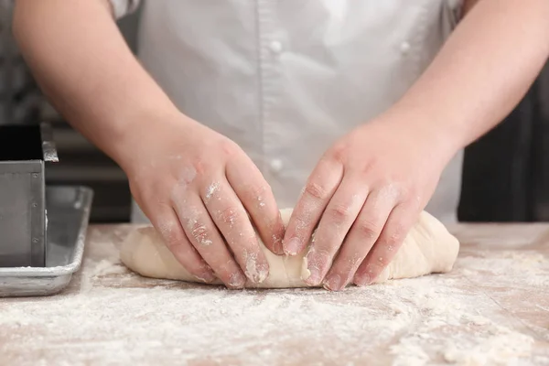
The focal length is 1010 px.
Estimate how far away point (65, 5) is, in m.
0.930
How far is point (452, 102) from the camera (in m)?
0.893
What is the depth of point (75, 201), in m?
1.051
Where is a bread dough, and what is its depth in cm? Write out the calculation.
Position in the image: (291, 269)
Edges: (121, 258), (458, 250)
Apparent span = √((458 − 121)² + (258 − 250)²) = 337 px
Physical span ≈ 29.0 cm
Depth = focal length × physical span / apparent span = 1010 × 29.0 / 337 = 86.9 cm
